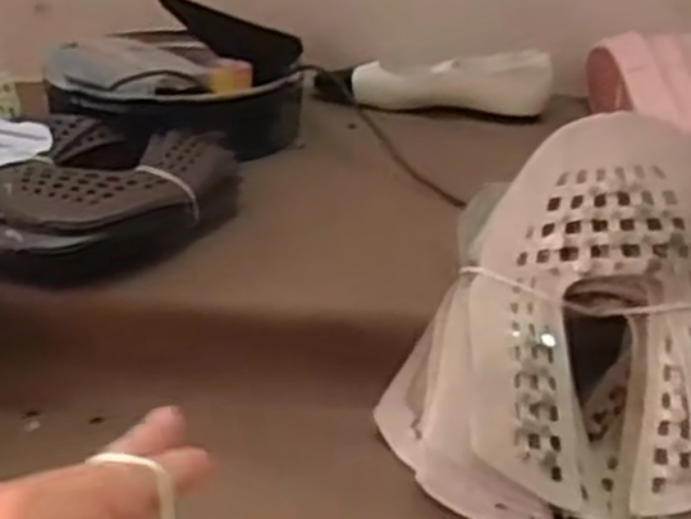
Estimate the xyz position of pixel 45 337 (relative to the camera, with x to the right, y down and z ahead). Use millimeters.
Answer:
(-224, 58, 737)

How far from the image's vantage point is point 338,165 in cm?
92.7

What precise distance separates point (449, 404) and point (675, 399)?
141 mm

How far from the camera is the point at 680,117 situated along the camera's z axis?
0.975 metres

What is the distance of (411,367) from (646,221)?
17.5 cm

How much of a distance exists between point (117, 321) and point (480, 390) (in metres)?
0.283

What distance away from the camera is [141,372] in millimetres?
741

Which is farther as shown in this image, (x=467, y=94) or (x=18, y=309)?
(x=467, y=94)

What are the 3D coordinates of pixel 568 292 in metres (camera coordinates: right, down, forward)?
(0.147, 0.023, 0.709)

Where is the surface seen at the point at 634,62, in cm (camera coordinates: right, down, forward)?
(28.1, -19.4, 107.8)

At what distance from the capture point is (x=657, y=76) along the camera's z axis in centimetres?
104.4

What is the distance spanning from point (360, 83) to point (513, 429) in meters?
0.566

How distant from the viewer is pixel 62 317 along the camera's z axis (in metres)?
0.745

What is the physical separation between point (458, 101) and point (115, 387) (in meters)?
0.536

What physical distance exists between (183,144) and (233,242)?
9.4 centimetres

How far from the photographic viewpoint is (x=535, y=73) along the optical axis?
1.101 meters

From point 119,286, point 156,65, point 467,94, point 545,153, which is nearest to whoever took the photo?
point 545,153

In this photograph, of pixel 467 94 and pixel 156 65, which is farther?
pixel 467 94

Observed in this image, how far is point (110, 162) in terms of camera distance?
0.858 metres

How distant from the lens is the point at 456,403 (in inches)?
25.06

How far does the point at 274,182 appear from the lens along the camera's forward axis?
0.911m

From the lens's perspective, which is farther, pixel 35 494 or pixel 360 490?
pixel 360 490

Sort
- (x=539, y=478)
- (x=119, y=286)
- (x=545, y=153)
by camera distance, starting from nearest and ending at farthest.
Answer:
(x=539, y=478), (x=545, y=153), (x=119, y=286)
